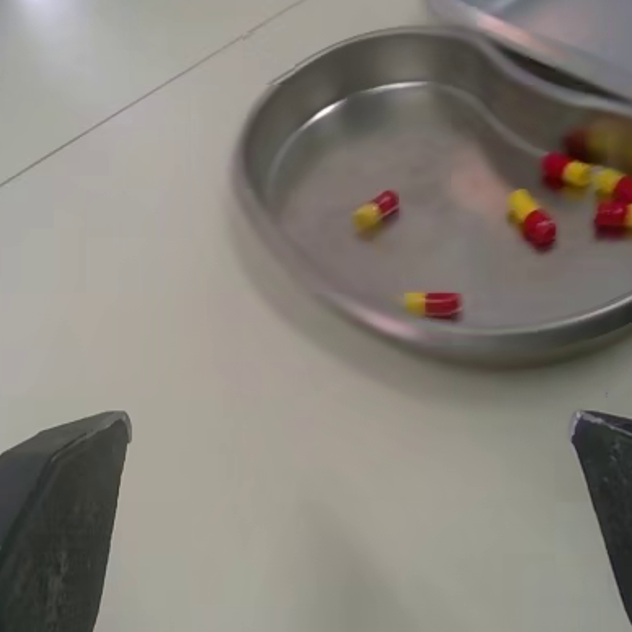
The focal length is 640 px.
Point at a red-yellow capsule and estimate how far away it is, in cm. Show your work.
Position in the image: (422, 305)
Endpoints: (404, 302), (459, 307)
Size in the image = √((459 - 404)² + (307 - 302)²) = 55 px
Real size ≈ 1.7 cm
Depth = focal length × real size / size in the image = 640 × 1.7 / 55 = 19.8 cm
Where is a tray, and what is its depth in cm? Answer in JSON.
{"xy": [422, 114], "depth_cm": 25.5}
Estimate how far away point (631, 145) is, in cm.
19.9
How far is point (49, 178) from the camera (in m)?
0.308
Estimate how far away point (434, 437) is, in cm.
17.4
